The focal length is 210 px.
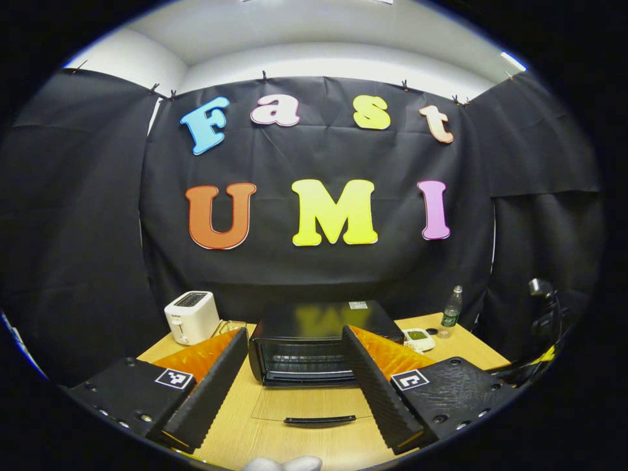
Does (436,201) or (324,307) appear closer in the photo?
(324,307)

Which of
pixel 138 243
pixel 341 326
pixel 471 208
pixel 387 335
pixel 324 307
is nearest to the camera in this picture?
pixel 387 335

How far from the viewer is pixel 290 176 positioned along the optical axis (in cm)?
77.8

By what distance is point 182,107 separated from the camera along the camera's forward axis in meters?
0.704

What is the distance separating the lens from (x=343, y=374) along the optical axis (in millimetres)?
392

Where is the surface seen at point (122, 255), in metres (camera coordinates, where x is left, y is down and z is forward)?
(0.765, 0.085, 0.569)

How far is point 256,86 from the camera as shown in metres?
0.734

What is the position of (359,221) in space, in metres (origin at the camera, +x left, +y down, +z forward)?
(-0.177, -0.062, 0.796)

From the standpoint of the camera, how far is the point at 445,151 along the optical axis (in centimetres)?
76.5

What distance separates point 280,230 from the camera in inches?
30.42

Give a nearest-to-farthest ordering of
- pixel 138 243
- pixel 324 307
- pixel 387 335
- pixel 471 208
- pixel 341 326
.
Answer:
pixel 387 335 < pixel 341 326 < pixel 324 307 < pixel 138 243 < pixel 471 208

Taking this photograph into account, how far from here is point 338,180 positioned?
0.794 m

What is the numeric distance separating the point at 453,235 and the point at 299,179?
72.3 centimetres

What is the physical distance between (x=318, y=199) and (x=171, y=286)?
780mm

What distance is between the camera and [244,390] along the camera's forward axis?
34.6 centimetres

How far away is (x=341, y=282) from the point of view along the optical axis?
76.4cm

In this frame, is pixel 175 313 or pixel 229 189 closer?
pixel 175 313

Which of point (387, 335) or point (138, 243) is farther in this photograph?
point (138, 243)

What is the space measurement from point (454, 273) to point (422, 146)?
0.658 m

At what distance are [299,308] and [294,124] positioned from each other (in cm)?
79.4

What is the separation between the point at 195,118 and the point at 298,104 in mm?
487

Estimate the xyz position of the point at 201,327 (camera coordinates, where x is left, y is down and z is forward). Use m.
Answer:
(0.338, 0.317, 0.508)

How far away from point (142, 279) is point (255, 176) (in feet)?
2.329
